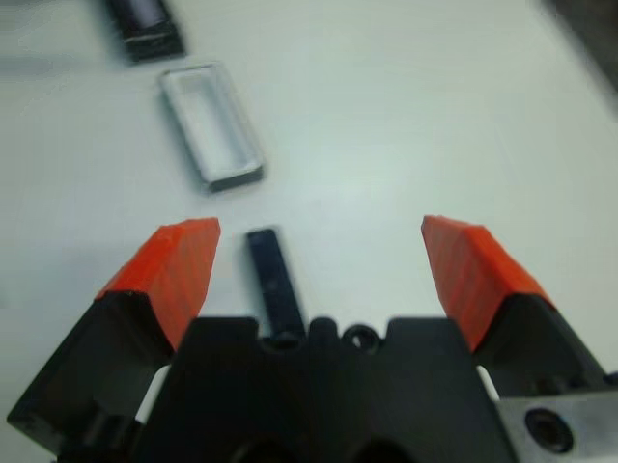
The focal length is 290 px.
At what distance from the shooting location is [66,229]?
20.5 centimetres

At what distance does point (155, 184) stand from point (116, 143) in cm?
4.5

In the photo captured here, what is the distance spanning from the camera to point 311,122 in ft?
0.890

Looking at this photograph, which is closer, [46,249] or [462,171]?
[46,249]

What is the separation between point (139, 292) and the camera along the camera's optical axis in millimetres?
69

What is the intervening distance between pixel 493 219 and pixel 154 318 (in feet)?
1.036

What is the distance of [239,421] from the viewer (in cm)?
4.4

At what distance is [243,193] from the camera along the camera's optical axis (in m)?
0.242

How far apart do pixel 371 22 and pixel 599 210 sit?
0.342m

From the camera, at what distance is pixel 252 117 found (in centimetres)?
25.9

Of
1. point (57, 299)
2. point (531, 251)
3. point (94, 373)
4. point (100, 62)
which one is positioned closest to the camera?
point (94, 373)

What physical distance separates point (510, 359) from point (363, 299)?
0.561ft

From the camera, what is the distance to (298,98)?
0.274m

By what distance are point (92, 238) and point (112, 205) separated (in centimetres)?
2.8

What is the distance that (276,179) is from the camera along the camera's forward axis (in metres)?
0.251

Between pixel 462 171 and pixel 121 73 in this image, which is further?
pixel 462 171

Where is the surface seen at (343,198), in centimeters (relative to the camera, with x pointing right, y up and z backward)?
(2.3, 4.7, -26.1)

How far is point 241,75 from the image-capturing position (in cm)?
26.5

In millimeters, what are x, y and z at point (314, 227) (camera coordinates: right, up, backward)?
(-3, 20, -249)

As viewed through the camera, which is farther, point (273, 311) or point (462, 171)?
point (462, 171)

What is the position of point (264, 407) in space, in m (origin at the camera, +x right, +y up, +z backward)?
(-0.009, -0.025, -0.045)

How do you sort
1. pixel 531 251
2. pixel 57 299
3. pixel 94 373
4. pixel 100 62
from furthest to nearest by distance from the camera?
pixel 531 251 → pixel 100 62 → pixel 57 299 → pixel 94 373

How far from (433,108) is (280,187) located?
19.4 cm
